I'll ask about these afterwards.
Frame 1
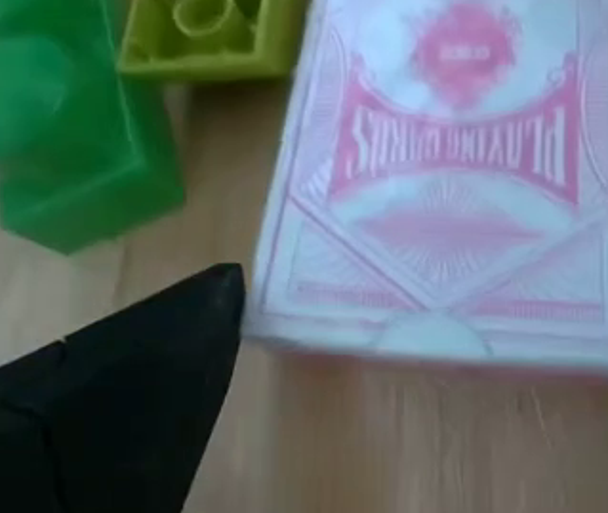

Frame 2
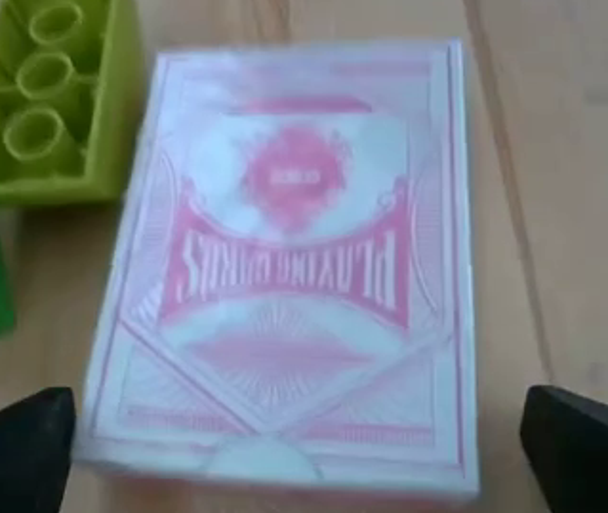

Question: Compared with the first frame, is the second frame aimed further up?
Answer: yes

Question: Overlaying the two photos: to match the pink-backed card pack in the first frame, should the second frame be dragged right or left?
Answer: right

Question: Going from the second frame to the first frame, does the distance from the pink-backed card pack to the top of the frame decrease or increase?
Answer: decrease

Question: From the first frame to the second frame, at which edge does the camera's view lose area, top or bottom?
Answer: bottom

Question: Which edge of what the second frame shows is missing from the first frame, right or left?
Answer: right

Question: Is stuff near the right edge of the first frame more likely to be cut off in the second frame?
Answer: no

